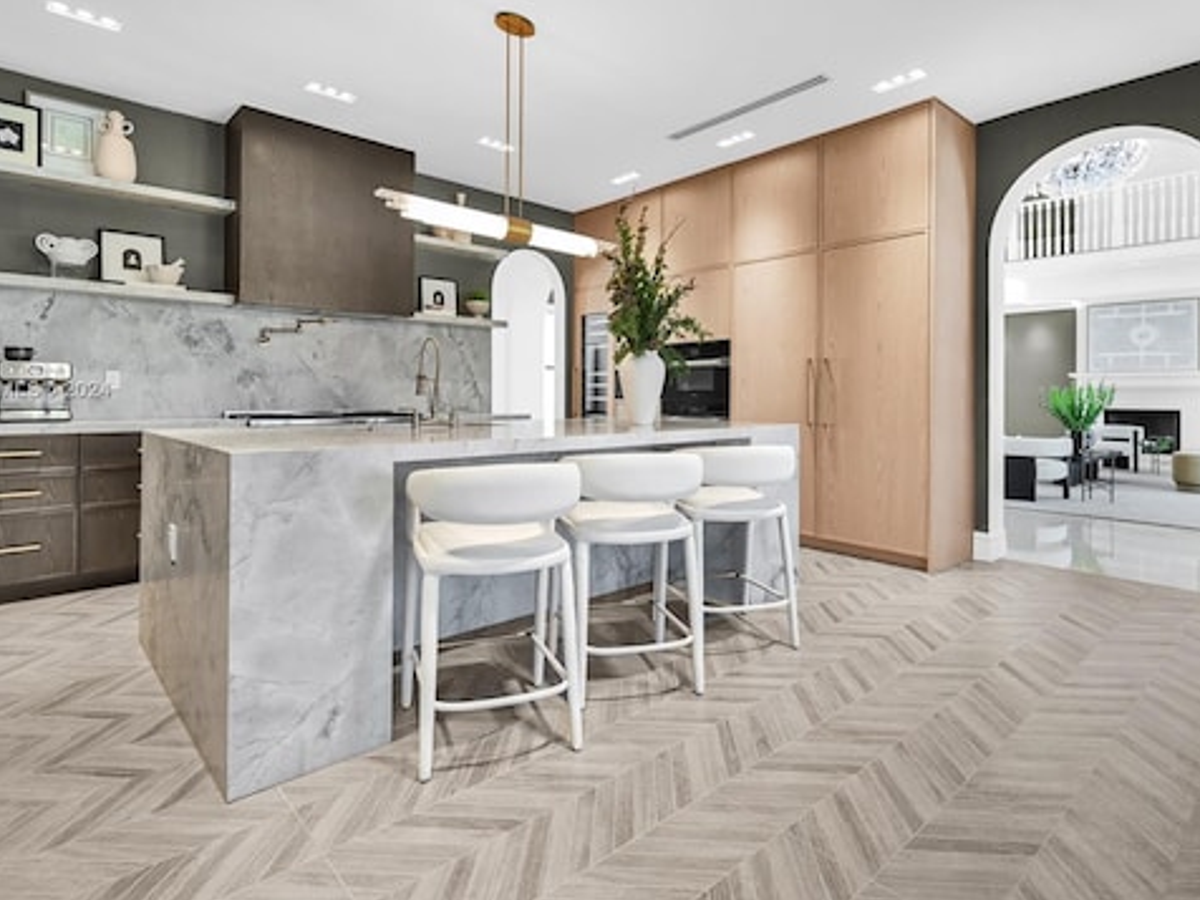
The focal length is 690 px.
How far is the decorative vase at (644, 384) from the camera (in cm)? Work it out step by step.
Endpoints: (639, 354), (651, 426)
Actual span ≈ 33.0 cm
Span in the image = √((651 - 639)² + (426 - 354)²) = 73 px
Distance from the camera = focal length × actual span / span in the image = 690 × 33.0 / 73 = 311.9 cm
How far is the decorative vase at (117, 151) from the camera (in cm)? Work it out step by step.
Endpoints: (114, 110), (114, 181)
Actual span ≈ 40.4 cm
Span in the image = 181 - 110 = 71 px
Distance from the camera = focal length × actual span / span in the image = 690 × 40.4 / 71 = 392.6 cm
